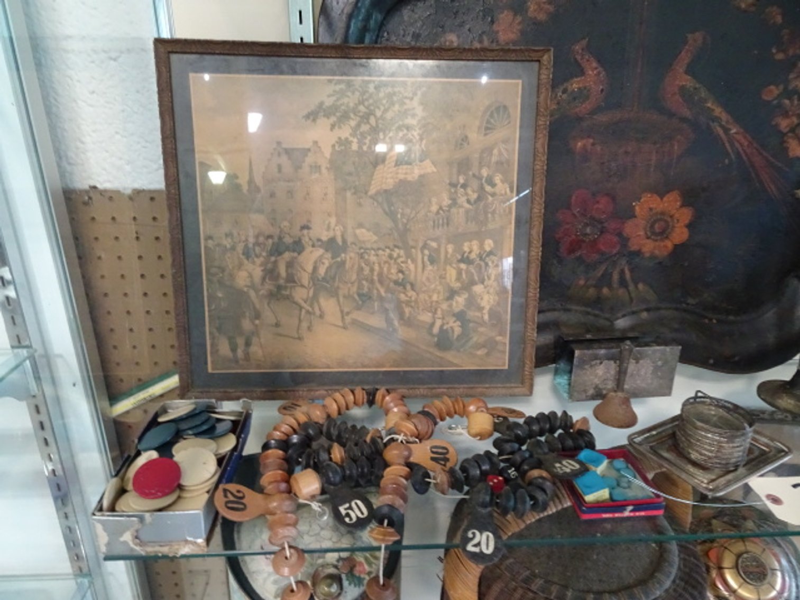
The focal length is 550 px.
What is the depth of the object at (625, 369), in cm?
70.0
